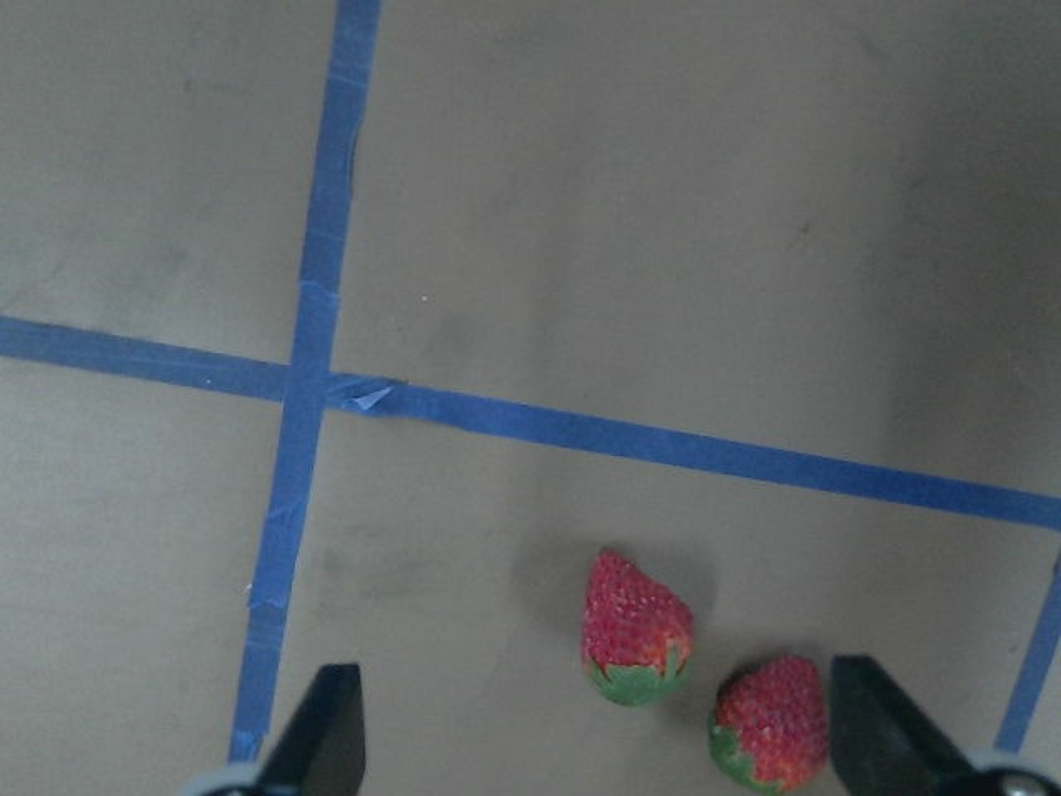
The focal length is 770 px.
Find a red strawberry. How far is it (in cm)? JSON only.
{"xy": [635, 622], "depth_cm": 19.5}
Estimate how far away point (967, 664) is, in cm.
23.9
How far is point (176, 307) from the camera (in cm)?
19.0
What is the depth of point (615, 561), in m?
0.21
